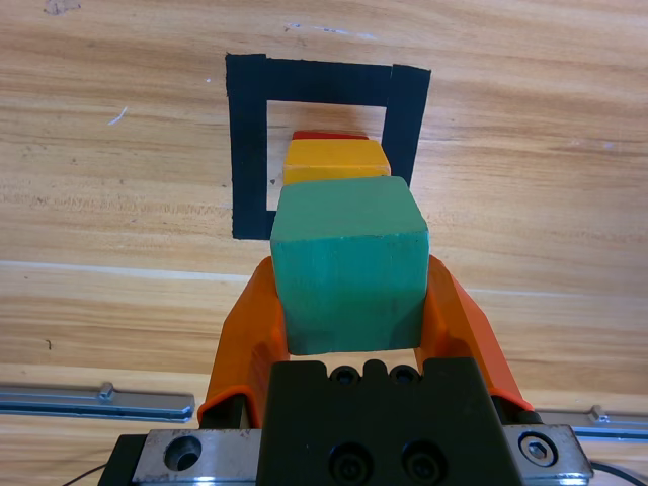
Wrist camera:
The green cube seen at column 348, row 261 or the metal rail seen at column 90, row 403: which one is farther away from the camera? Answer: metal rail
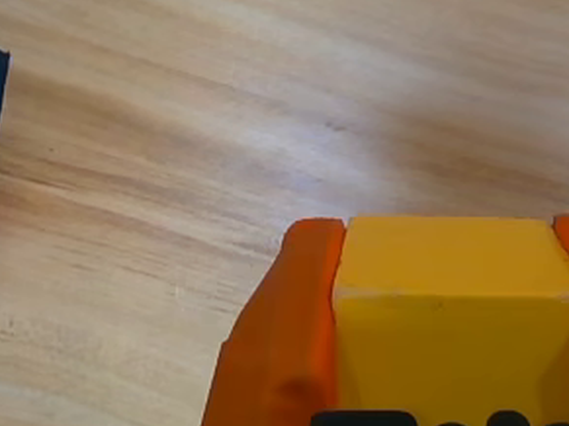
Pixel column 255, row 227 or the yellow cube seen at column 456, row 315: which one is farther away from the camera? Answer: pixel column 255, row 227
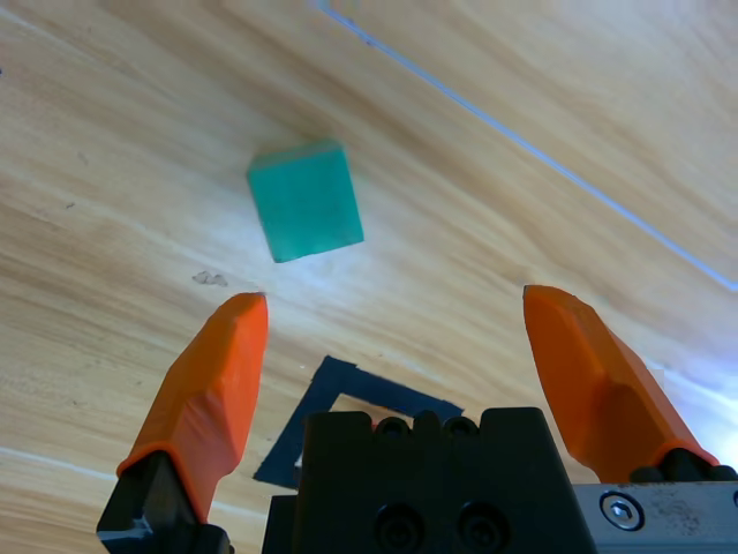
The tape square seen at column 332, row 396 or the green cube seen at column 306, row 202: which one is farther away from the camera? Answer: tape square
